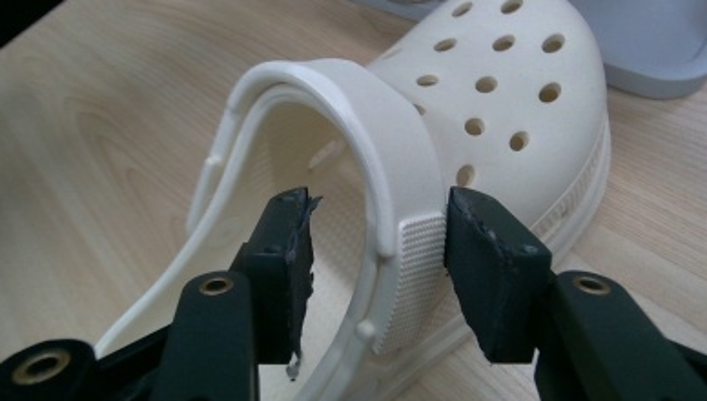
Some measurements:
1. camera to the point at (609, 288) distance pls
A. 7 cm
B. 10 cm
A
2. is the point at (542, 154) further away than 10 cm from cam
A. Yes
B. No
A
3. How much is the distance from the point at (704, 106) to the point at (31, 31)?
A. 53 cm
B. 25 cm
A
4. i need the depth for the point at (215, 201)
A. 27 cm
B. 15 cm
C. 4 cm
D. 8 cm
B
5. Range to the point at (704, 106)?
A. 19 cm
B. 35 cm
A
